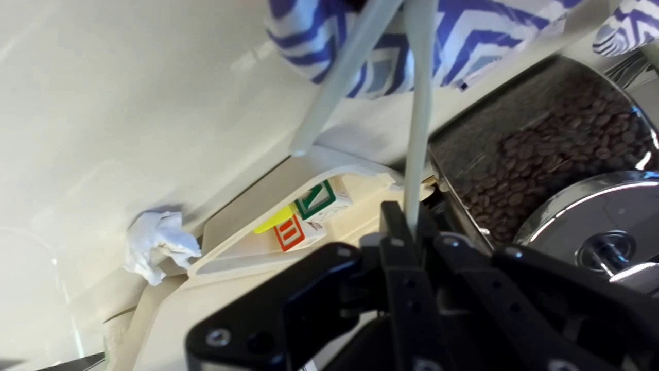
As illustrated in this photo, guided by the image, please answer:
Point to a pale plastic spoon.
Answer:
[421, 98]

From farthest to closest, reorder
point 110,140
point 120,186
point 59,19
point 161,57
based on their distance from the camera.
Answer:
1. point 120,186
2. point 110,140
3. point 161,57
4. point 59,19

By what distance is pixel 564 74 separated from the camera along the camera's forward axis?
0.922 ft

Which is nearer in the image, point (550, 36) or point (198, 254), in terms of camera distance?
point (198, 254)

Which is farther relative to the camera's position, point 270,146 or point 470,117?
point 470,117

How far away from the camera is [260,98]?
17.6 cm

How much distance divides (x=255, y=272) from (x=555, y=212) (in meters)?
0.232

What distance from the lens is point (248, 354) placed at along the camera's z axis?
0.279ft

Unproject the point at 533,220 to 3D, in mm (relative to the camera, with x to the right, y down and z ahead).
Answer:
(135, 23, 254)

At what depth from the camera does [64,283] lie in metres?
0.260

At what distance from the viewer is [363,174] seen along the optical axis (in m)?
0.236

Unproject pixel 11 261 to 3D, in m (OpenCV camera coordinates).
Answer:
(-0.173, 0.040, 0.204)

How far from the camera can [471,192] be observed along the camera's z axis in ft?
0.927

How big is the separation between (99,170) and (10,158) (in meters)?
0.033

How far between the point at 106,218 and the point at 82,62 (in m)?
0.117

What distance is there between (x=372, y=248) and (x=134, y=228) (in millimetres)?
155

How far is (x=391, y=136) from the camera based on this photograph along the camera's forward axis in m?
0.297

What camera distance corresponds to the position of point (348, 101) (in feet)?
0.709
